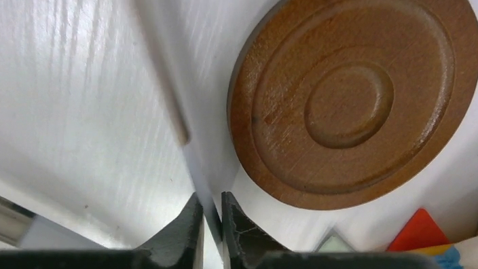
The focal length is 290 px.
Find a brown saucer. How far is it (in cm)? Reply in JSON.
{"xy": [354, 81], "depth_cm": 12.6}
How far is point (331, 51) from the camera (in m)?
0.12
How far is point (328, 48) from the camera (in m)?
0.12
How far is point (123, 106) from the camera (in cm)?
12.8
